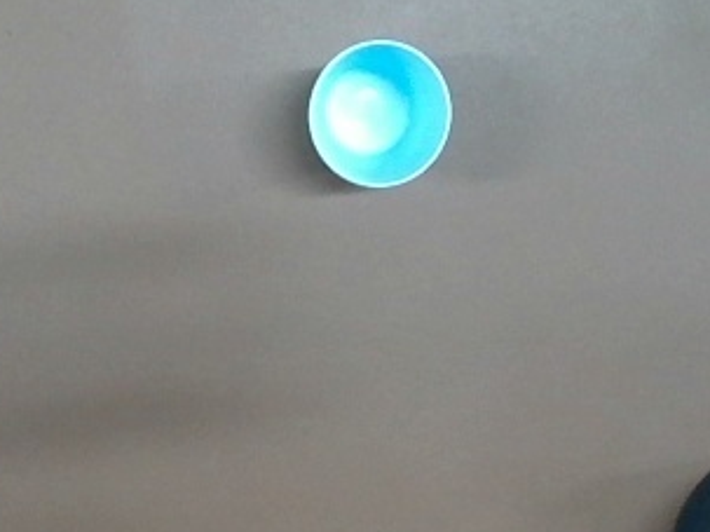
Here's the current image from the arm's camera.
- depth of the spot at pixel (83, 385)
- ~595 millimetres
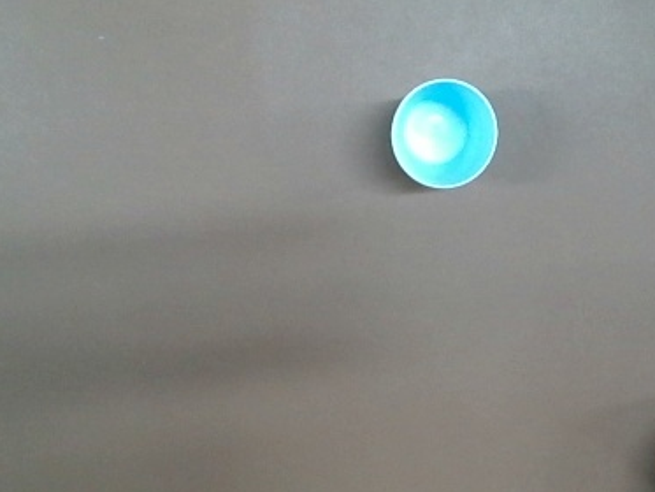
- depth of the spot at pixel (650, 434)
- ~603 millimetres
